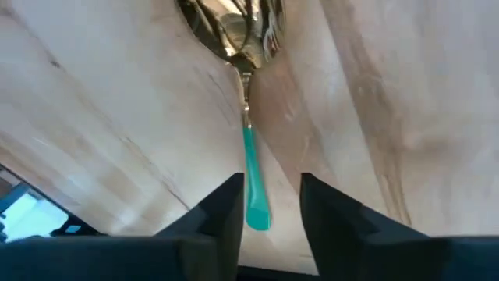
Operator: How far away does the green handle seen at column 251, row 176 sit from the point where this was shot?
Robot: 13.9 centimetres
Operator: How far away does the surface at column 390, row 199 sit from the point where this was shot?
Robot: 12.4 centimetres
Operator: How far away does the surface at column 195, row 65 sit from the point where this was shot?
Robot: 10.5 centimetres
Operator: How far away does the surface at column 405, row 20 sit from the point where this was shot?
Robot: 7.1 centimetres
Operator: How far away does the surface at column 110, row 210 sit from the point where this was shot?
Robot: 27.0 centimetres
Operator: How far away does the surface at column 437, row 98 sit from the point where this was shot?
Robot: 8.3 centimetres
